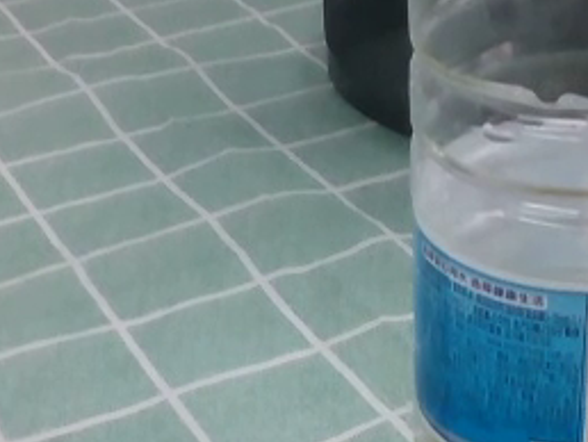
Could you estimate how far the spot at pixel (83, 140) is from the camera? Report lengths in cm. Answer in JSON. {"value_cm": 52.3}
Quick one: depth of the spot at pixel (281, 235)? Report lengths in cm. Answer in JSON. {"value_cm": 45.5}
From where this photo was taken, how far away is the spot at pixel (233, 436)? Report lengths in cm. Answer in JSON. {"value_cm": 36.6}
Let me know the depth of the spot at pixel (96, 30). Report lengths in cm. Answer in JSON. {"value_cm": 61.4}
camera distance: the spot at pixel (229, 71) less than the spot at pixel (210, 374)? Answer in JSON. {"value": false}
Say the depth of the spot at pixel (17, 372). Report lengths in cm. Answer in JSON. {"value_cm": 39.4}
